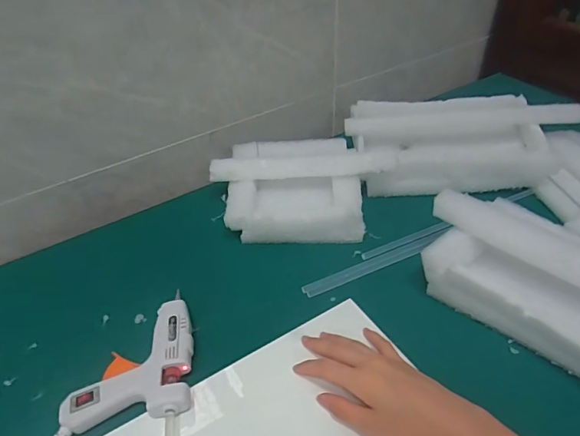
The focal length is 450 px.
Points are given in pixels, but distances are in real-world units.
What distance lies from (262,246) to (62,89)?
0.308m

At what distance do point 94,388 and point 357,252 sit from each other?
311 mm

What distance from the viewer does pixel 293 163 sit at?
58.0 cm

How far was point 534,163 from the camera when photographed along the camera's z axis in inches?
23.93

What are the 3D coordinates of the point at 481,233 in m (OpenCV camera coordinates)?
(0.198, 0.016, 0.464)

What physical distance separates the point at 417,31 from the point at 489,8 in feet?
0.610

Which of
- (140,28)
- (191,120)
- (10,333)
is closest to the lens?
(10,333)

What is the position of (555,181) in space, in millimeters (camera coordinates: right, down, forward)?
(350, -48, 591)

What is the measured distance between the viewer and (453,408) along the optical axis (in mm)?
333

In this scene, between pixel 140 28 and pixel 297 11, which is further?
pixel 297 11

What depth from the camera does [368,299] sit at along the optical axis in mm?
500

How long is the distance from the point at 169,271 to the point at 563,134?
58.1 cm

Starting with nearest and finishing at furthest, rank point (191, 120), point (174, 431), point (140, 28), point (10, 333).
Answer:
point (174, 431) → point (10, 333) → point (140, 28) → point (191, 120)

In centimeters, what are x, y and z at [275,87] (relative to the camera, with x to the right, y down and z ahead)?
(-2.3, -20.5, 69.9)

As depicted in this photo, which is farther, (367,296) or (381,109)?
(381,109)

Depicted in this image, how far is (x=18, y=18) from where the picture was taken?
0.477 metres

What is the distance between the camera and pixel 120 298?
0.496 metres

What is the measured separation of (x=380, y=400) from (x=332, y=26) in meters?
0.570

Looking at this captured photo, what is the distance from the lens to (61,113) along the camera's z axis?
0.554 metres

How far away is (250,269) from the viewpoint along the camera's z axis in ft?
1.788

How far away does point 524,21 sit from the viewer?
2.686 ft

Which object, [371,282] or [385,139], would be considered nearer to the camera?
[371,282]

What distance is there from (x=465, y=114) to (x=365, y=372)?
473 millimetres
